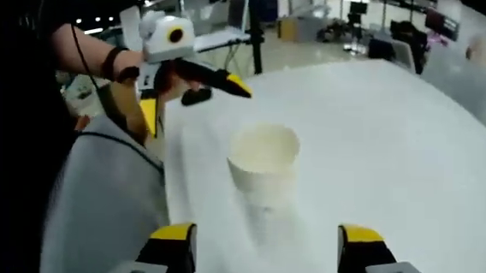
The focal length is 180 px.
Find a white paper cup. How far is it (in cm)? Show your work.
Location: (264, 151)
Endpoints: (257, 206), (267, 124)
Span in pixels = √((267 − 257)² + (206 − 124)²) = 83 px
True span ≈ 8.8 cm
Depth = focal length × true span / span in pixels = 180 × 8.8 / 83 = 19.1 cm
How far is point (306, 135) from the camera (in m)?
0.356
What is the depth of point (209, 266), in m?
0.182
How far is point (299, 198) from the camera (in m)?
0.253
